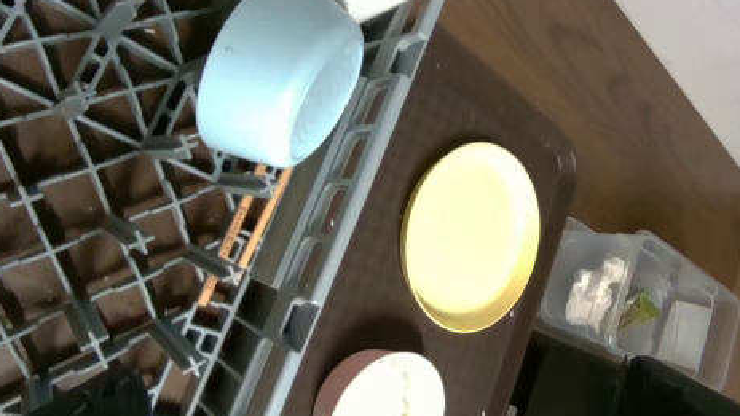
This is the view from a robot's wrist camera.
- how far ahead of the gripper tips is the yellow plate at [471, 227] along its axis
A: 8.0 inches
B: 2.2 inches
C: 15.1 inches
D: 4.2 inches
- C
- how far ahead of the gripper tips is the light blue bowl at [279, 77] along its axis
A: 7.6 inches
B: 3.7 inches
- A
- To get my fingers lined up with the yellow plate, which way and how far do I move sideways?
A: 3.7 inches right
B: 3.7 inches left
- A
- What vertical correction in the tool frame aligns the tool tip with the light blue bowl in inches?
- 0.6 inches up
- Sideways, where's the light blue bowl compared to the fingertips?
A: 1.9 inches right
B: 1.9 inches left
- B
